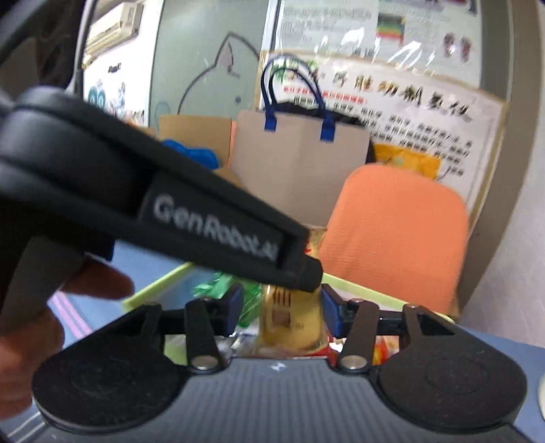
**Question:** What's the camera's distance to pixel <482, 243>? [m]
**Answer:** 0.751 m.

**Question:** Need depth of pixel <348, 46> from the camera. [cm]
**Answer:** 73.1 cm.

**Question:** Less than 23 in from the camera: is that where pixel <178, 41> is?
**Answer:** Nope.

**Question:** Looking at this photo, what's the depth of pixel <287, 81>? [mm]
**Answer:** 893 mm.

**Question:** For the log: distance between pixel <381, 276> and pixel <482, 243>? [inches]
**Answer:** 22.0 in.

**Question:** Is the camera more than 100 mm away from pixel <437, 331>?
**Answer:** Nope.

